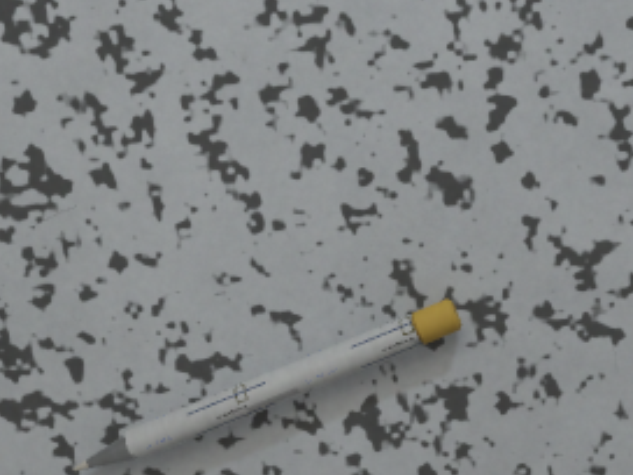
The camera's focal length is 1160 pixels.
Q1. Estimate the distance between the camera and the pen at x=280, y=385. Use inches.
A1. 13.8 in

Q2. How far off is the pen at x=280, y=385 from the spot at pixel x=496, y=57? Use inches.
A2. 4.6 in

Q3. How far are the spot at pixel x=19, y=110 and the spot at pixel x=322, y=80 from each other? Use inches.
A3. 3.5 in

Q4. If I'm looking through this camera, how far away is the spot at pixel x=19, y=110? Use inches.
A4. 13.8 in

Q5. Distance of the spot at pixel x=496, y=57 from camera < 9 in? (Y/N)
A5. N

